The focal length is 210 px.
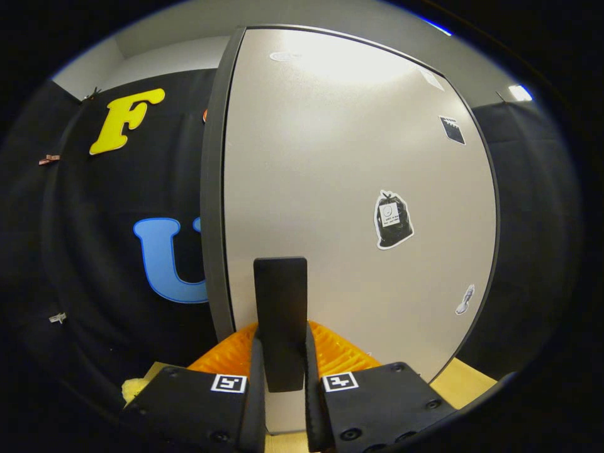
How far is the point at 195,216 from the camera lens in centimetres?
52.2

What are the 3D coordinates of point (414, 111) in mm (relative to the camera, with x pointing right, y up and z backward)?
(146, 168, -193)

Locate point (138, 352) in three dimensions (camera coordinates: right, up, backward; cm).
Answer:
(-56.8, -50.7, -41.0)

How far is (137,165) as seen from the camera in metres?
0.453

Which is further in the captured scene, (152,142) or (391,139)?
(152,142)

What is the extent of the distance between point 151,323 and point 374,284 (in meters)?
0.664

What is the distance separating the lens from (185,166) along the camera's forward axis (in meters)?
0.510

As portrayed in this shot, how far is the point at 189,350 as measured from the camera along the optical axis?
0.487m

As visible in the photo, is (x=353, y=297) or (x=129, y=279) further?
(x=129, y=279)

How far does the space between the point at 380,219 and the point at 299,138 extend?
112 millimetres

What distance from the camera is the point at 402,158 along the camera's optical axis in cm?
18.9

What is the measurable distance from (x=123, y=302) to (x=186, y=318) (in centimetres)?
22.8

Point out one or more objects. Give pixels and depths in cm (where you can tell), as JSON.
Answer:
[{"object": "light wooden floor", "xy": [462, 380]}, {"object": "shoe cabinet door", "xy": [343, 189], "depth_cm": 17.6}, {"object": "small shoe-shaped sticker", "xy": [465, 300]}, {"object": "black bag-shaped sticker", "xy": [392, 221], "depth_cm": 18.5}]

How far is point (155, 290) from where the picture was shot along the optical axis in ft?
1.526

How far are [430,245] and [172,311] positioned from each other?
0.658 metres

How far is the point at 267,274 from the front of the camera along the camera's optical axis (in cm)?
11.9

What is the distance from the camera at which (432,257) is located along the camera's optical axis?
7.69 inches
